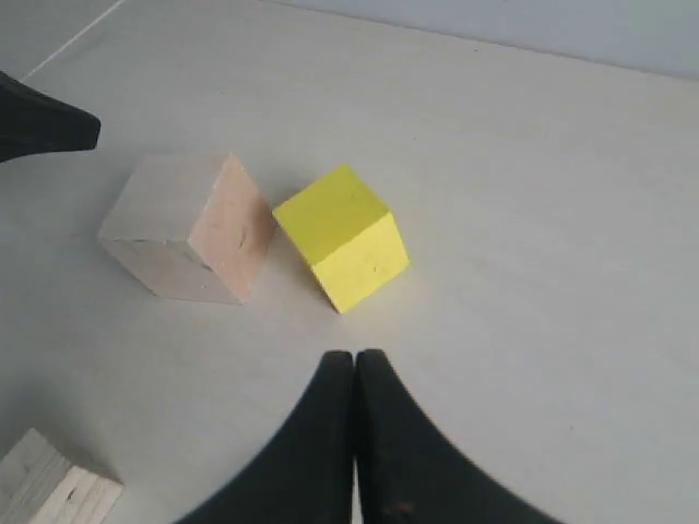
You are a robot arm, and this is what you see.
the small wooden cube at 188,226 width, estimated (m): 0.109
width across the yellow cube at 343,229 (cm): 5.9
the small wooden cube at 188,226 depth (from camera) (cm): 34.6
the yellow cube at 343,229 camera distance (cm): 32.7
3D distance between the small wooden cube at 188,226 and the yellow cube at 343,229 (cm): 10.1
